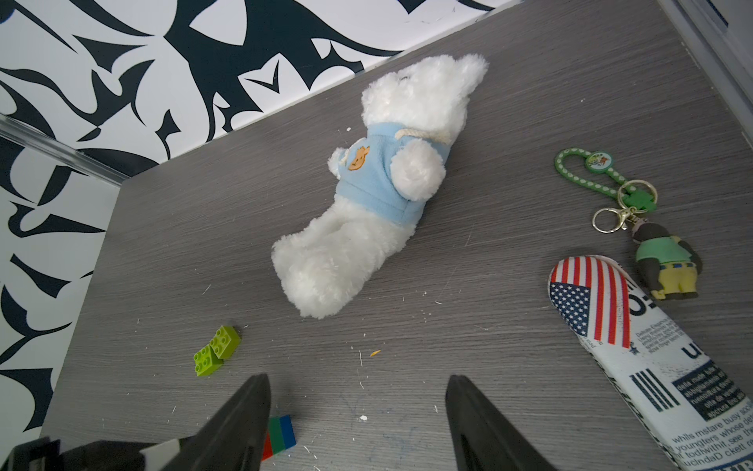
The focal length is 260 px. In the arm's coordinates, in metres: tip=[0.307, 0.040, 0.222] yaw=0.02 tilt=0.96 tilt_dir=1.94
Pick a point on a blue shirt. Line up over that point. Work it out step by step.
Blue shirt: at (379, 195)
Where the gripper would land: (454, 371)
Gap right in the picture ≈ -0.041 m
Gap up in the picture ≈ 0.154 m
Picture right, in the arm's axes = (cos(yaw), sin(yaw)) = (cos(0.02), sin(0.02)) = (1.000, 0.020)
Picture up, in the arm's axes = (-sin(yaw), cos(yaw)) = (-0.020, 1.000)
Move = gap right · picture right + gap up · picture up = -0.041 · (1.000, 0.020) + 0.154 · (-0.020, 1.000) = (-0.044, 0.153) m
Target = tip + move = (0.307, 0.040) + (-0.044, 0.153) = (0.263, 0.193) m
Length of the move = √((-0.044)² + 0.153²) = 0.159 m
Lined up already (within 0.02 m)? 0.159 ≥ 0.02, so no
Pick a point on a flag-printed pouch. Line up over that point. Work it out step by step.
Flag-printed pouch: at (635, 350)
Where the gripper would land: (454, 371)
Gap right in the picture ≈ 0.138 m
Gap up in the picture ≈ 0.017 m
Picture right, in the arm's axes = (cos(yaw), sin(yaw)) = (cos(0.02), sin(0.02)) = (1.000, 0.020)
Picture up, in the arm's axes = (-sin(yaw), cos(yaw)) = (-0.020, 1.000)
Move = gap right · picture right + gap up · picture up = 0.138 · (1.000, 0.020) + 0.017 · (-0.020, 1.000) = (0.138, 0.020) m
Target = tip + move = (0.307, 0.040) + (0.138, 0.020) = (0.445, 0.060) m
Length of the move = √(0.138² + 0.020²) = 0.139 m
Lined up already (within 0.02 m)? 0.139 ≥ 0.02, so no
